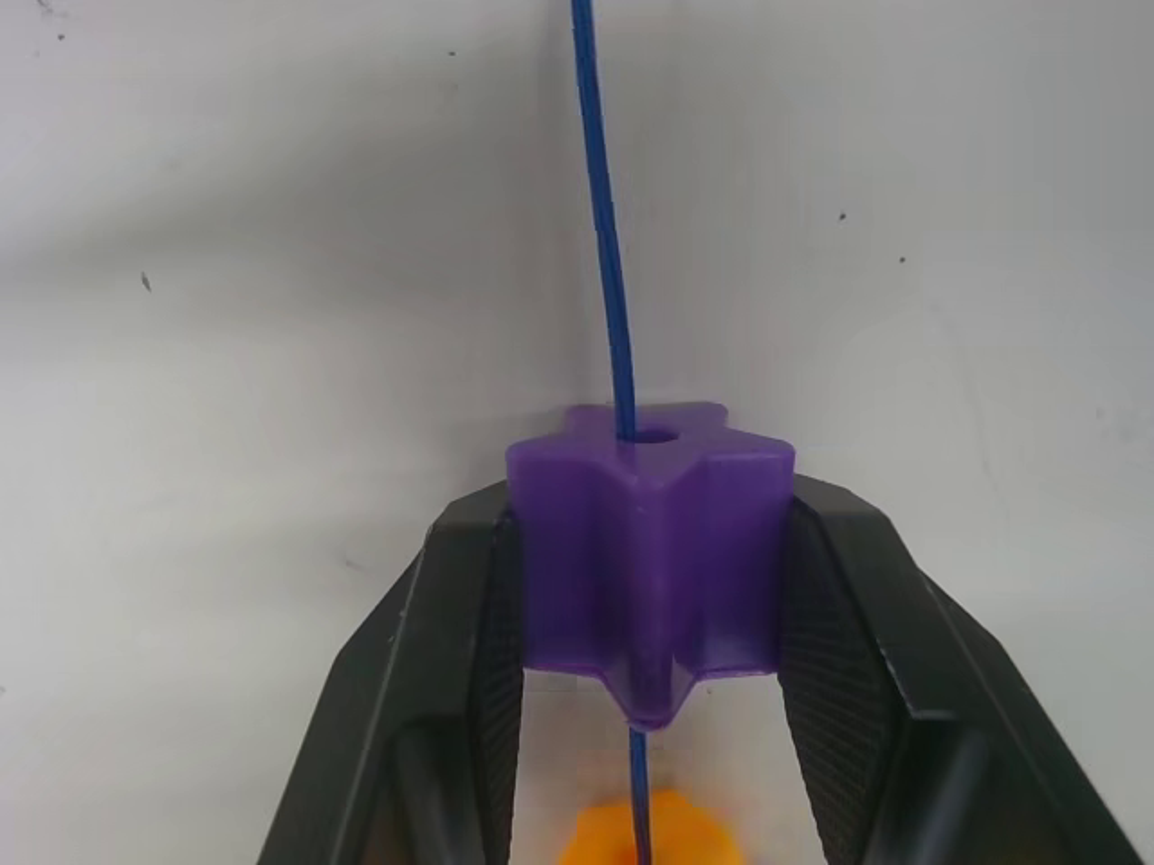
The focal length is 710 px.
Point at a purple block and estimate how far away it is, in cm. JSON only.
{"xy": [651, 539], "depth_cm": 7.4}
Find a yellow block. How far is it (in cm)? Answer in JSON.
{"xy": [687, 833], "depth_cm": 10.8}
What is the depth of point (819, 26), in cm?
8.6
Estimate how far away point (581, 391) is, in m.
0.099
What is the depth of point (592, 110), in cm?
8.7
